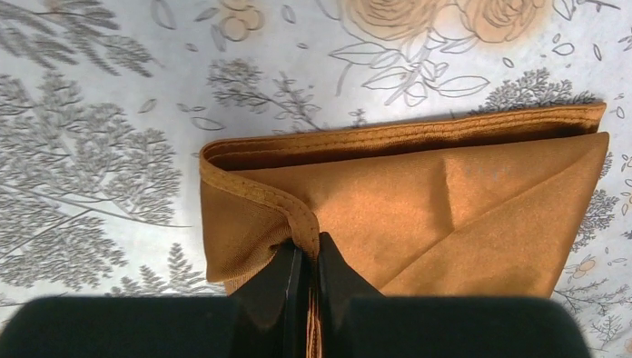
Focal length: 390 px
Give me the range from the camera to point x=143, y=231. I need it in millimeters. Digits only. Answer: 167
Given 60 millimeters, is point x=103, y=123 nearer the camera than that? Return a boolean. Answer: false
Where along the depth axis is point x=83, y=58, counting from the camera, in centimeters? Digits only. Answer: 12.3
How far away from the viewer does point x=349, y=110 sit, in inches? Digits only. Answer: 5.9
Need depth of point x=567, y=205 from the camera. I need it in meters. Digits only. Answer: 0.189
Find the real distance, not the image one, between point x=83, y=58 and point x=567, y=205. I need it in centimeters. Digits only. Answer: 21.4
